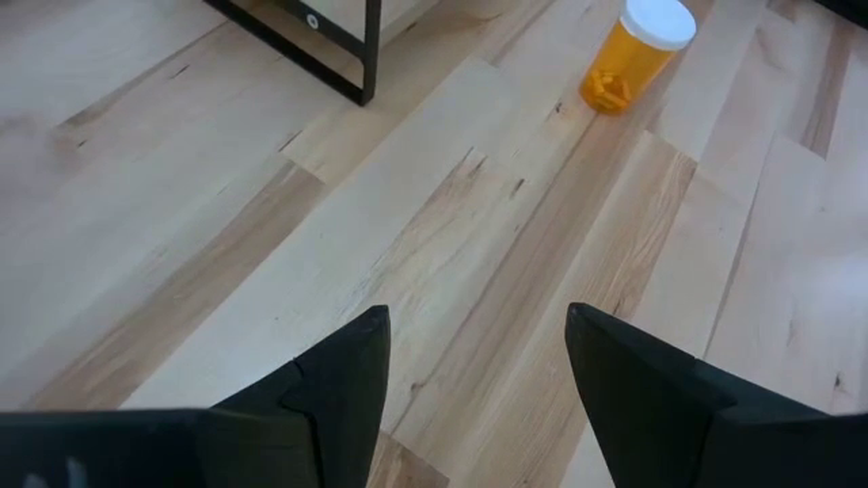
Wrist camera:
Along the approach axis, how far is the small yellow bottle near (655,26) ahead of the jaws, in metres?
roughly 0.185 metres

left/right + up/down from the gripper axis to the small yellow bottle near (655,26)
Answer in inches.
right 4.5 inches, up 3.6 inches

